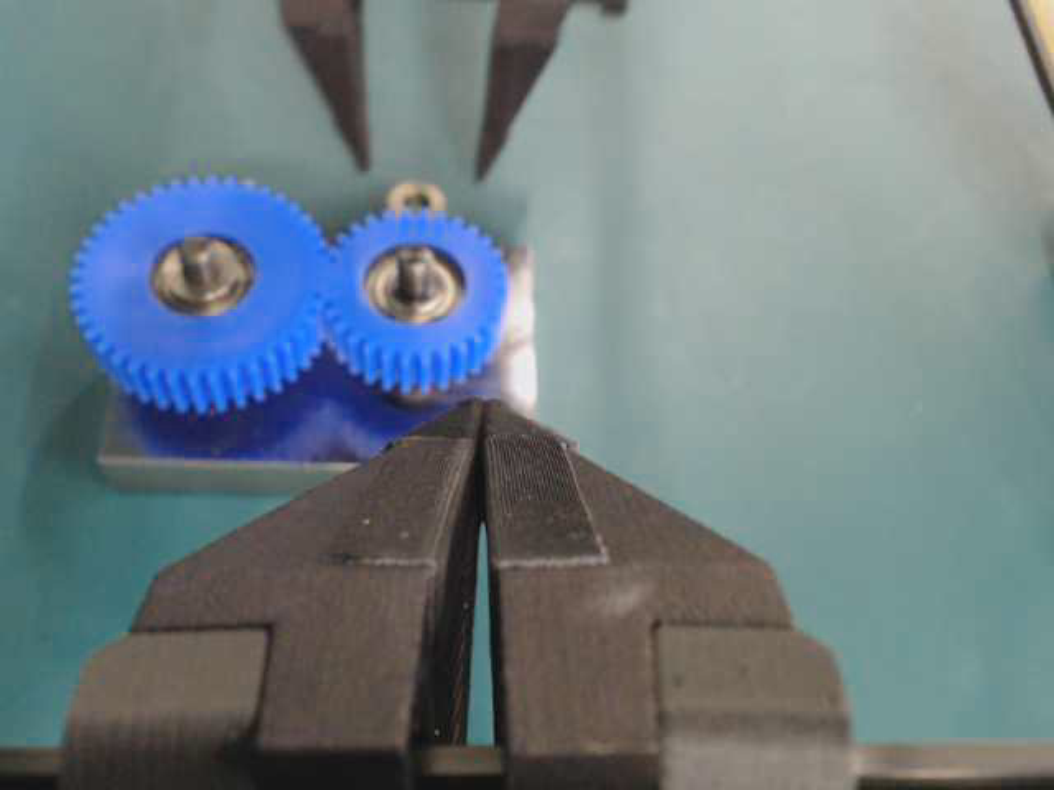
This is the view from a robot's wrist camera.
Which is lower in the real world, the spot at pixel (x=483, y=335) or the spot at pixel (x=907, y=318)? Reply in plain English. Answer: Of the spot at pixel (x=483, y=335) and the spot at pixel (x=907, y=318), the spot at pixel (x=907, y=318) is lower.
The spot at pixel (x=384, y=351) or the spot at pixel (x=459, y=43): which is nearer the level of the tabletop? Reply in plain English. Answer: The one that's lower is the spot at pixel (x=459, y=43).
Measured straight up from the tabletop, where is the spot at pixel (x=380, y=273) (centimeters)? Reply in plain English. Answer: Relative to the tabletop, the height of the spot at pixel (x=380, y=273) is 6.8 cm.
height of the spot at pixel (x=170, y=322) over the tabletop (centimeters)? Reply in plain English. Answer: Measured up from the tabletop, the spot at pixel (x=170, y=322) is at 6.7 cm.
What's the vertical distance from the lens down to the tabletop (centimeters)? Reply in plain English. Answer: The lens's height over the tabletop is 35.7 cm.
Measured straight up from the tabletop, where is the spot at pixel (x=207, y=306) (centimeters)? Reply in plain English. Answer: Measured up from the tabletop, the spot at pixel (x=207, y=306) is at 6.8 cm.
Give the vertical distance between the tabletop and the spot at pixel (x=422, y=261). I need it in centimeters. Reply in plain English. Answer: Measured up from the tabletop, the spot at pixel (x=422, y=261) is at 8.3 cm.
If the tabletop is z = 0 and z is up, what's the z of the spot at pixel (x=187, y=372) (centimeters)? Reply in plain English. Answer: Relative to the tabletop, the height of the spot at pixel (x=187, y=372) is 6.6 cm.
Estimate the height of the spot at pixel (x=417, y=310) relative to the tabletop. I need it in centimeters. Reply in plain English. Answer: Relative to the tabletop, the height of the spot at pixel (x=417, y=310) is 6.7 cm.
